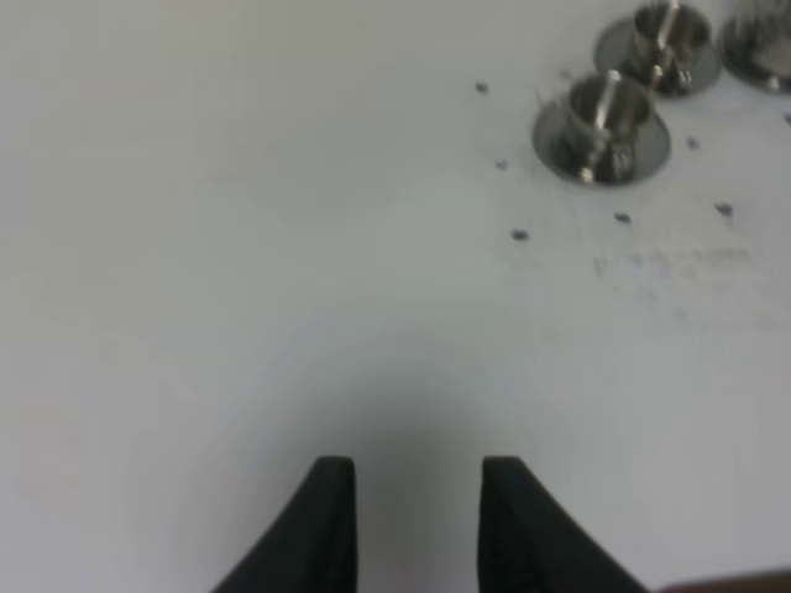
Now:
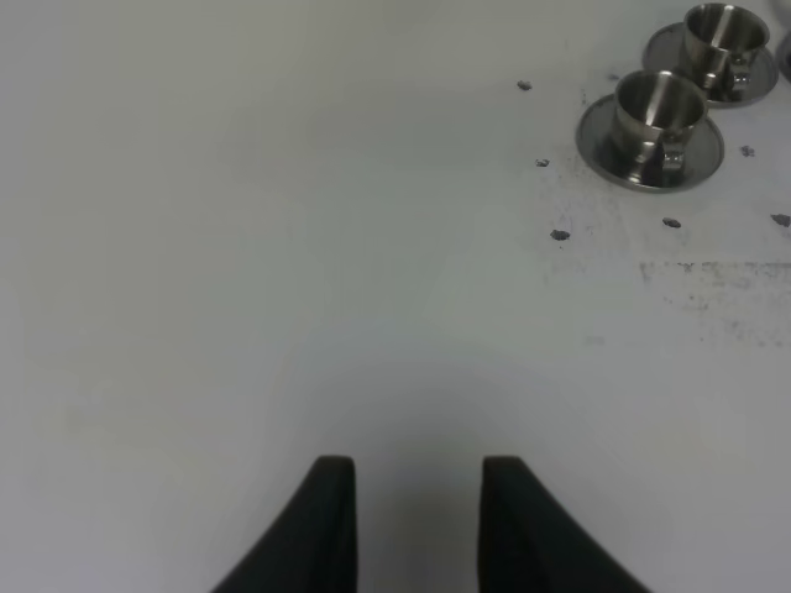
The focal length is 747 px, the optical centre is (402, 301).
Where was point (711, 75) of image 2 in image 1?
[658, 70]
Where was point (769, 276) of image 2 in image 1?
[713, 264]
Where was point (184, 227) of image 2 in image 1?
[164, 244]
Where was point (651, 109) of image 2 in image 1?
[602, 110]
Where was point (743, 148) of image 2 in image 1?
[689, 141]
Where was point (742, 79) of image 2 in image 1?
[686, 75]
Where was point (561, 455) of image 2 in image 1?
[528, 444]
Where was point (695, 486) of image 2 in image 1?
[649, 465]
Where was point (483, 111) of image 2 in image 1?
[444, 114]
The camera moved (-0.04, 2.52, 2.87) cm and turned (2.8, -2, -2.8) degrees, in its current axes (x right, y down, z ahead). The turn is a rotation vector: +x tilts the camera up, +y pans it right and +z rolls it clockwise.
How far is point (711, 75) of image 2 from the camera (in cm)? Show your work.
Match in image 1: (658, 70)
Lens distortion: small
Corrected for the turn = (658, 70) rotated by (-2.8, 2, 2.8) degrees = (694, 120)
Shift in y = 120 - 75 = 45 px
Pixels from centre = 120 - 301 = -181 px
Depth = (focal length * move down - pixels from centre * move ahead) / shift = (747 * 2.52 - (-181) * 2.87) / 45 = (1882.44 - (-519.47)) / 45 = 2401.91 / 45 = 53.4 cm
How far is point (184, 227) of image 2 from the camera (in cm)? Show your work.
Match in image 1: (164, 244)
Lens distortion: small
Corrected for the turn = (164, 244) rotated by (-2.8, 2, 2.8) degrees = (195, 270)
Shift in y = 270 - 227 = 43 px
Pixels from centre = 270 - 301 = -31 px
Depth = (focal length * move down - pixels from centre * move ahead) / shift = (747 * 2.52 - (-31) * 2.87) / 43 = (1882.44 - (-88.97)) / 43 = 1971.41 / 43 = 45.8 cm
